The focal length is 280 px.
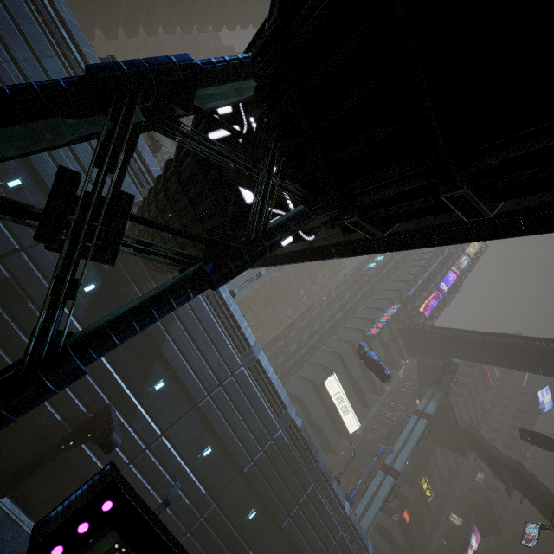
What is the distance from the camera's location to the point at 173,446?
54.4ft

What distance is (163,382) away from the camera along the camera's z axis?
1608cm

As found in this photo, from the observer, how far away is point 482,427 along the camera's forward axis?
229 ft

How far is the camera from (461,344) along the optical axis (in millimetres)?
40219

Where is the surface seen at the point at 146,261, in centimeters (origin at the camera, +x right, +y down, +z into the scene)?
(-734, -85, 1560)

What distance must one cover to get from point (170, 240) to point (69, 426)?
11.3 metres

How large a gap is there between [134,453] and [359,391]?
36.5m

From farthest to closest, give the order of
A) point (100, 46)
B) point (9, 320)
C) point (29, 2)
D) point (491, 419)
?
point (491, 419) → point (100, 46) → point (29, 2) → point (9, 320)

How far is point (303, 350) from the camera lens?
4197cm

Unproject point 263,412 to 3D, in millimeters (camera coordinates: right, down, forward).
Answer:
(-953, 9621, 19672)

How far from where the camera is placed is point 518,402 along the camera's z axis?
78.2 m

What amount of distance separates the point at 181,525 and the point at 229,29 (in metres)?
66.1

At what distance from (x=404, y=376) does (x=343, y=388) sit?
2646cm

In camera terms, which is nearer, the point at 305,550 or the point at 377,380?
the point at 305,550

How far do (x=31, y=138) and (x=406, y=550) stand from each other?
6619 centimetres

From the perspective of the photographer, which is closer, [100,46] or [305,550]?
[305,550]

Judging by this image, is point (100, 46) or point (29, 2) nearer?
point (29, 2)

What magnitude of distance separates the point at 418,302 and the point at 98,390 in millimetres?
48536

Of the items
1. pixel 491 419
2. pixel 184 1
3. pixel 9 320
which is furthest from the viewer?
pixel 491 419

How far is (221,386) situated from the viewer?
1817 cm

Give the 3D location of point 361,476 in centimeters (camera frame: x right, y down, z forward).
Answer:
(1375, 3250, 4512)

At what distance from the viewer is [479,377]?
209 feet

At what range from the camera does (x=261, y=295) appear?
64.1m
